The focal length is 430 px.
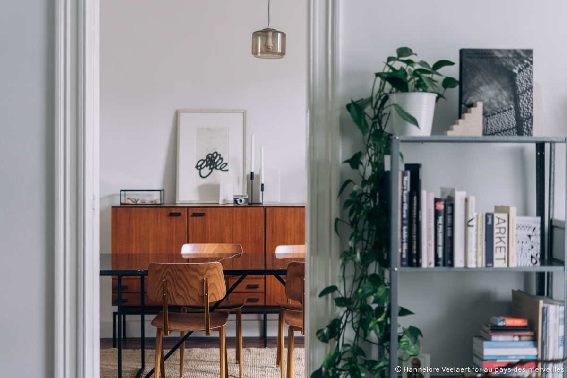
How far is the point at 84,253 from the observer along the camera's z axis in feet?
5.45

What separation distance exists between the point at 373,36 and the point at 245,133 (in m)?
2.58

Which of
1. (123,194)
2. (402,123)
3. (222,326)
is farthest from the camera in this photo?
(123,194)

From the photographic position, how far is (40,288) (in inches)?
65.9

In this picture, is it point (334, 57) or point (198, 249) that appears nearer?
point (334, 57)

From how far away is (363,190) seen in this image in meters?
1.60

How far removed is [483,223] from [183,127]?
318cm

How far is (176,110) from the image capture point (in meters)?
4.10

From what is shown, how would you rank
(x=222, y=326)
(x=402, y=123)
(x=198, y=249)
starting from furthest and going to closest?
(x=198, y=249) > (x=222, y=326) > (x=402, y=123)

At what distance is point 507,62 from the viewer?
1483 mm

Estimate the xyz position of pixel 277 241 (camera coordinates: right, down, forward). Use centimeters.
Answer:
(-6, 46, 377)

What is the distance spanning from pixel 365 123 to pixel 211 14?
3.12 metres

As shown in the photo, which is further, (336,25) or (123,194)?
(123,194)

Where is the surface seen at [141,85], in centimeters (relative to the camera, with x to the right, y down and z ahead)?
(-136, -99, 409)

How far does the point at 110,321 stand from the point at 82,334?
2.54 m

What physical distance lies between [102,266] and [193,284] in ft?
2.07

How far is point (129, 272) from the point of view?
2564 millimetres

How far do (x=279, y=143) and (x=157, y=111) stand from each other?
3.92ft

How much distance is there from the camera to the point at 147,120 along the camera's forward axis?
409 centimetres

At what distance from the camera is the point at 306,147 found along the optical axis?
5.31ft

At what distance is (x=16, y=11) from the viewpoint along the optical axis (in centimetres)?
166

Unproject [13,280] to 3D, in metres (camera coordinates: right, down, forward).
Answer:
(-1.05, 0.36, 1.67)

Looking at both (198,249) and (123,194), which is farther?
(123,194)
